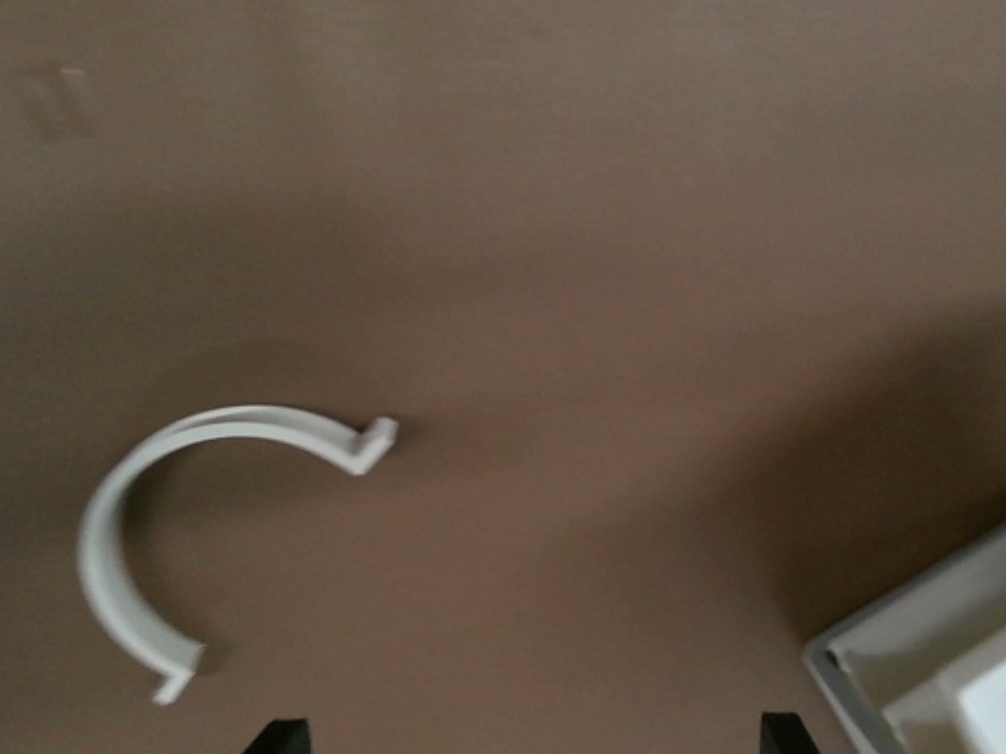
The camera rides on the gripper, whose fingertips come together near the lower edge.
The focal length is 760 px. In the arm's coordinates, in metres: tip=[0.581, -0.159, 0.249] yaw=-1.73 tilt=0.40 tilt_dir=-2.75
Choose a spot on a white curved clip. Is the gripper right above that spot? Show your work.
White curved clip: at (104, 549)
Where the gripper would land: (459, 368)
Offset right in the picture ≈ -0.185 m
Offset up in the picture ≈ -0.074 m
Picture right, in the arm's axes = (cos(yaw), sin(yaw)) = (cos(-1.73), sin(-1.73)) = (-0.159, -0.987)
Picture up, in the arm's axes = (-sin(yaw), cos(yaw)) = (0.987, -0.159)
Move = offset right * picture right + offset up * picture up = -0.185 * (-0.159, -0.987) + (-0.074) * (0.987, -0.159) = (-0.044, 0.194) m
Target = tip + move = (0.581, -0.159) + (-0.044, 0.194) = (0.537, 0.035) m
Length of the move = sqrt((-0.044)^2 + 0.194^2) = 0.199 m
Lined up (within 0.02 m)? 0.199 >= 0.02, so no
